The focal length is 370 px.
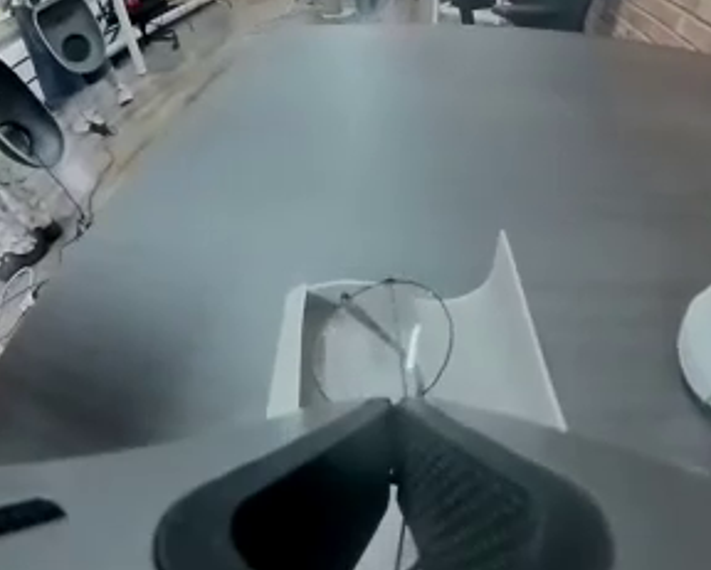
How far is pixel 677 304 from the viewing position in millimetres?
159

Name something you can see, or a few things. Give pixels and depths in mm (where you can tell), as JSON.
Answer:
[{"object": "dark grey table", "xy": [413, 129], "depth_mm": 279}, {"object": "white glasses case", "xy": [514, 336]}]

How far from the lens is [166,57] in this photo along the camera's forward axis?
2.773 metres

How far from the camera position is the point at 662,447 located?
124 millimetres

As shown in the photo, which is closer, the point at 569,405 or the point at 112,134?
the point at 569,405

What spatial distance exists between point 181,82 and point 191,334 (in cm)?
285.5

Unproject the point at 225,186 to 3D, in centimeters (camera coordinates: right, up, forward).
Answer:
(-9.4, 6.9, 25.6)

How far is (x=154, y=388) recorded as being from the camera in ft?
0.558

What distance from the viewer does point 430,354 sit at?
0.167 m

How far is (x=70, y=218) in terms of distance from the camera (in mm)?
1529

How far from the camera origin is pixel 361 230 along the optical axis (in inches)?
8.52

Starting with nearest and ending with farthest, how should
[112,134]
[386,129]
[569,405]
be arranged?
1. [569,405]
2. [386,129]
3. [112,134]

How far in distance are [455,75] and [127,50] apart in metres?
4.211

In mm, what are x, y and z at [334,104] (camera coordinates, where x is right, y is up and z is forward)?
(-22, 165, 317)

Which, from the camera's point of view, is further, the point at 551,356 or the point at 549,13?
the point at 549,13

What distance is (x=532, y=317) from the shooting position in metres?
0.170

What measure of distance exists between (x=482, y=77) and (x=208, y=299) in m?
0.333

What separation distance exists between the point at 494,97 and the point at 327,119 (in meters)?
0.159
